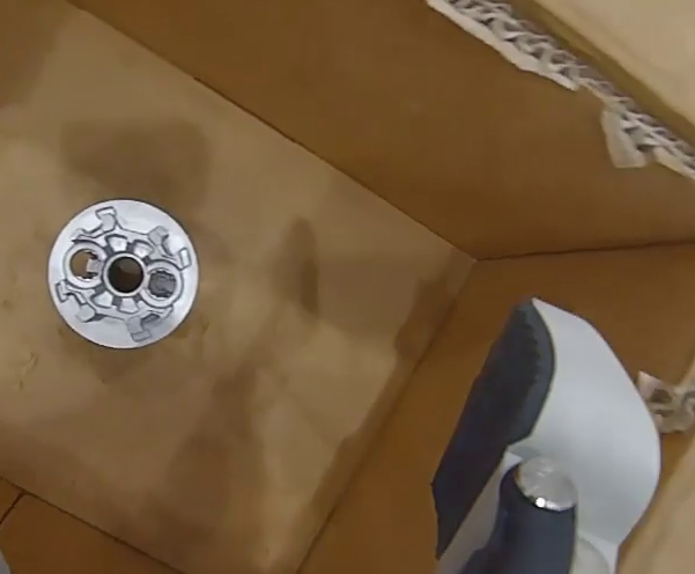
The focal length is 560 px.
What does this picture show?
A round, silvery metal part with holes in it lies on the stained bottom of a cardboard box, with part of a grey and dark gripper at the lower right.
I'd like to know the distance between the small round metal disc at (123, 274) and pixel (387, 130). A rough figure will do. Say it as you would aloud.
Six inches
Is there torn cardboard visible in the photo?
Yes, there is.
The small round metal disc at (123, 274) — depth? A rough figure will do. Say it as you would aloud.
Ten inches
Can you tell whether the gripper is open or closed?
No, only part of the gripper is in view, so it isn't clear whether it is open or closed.
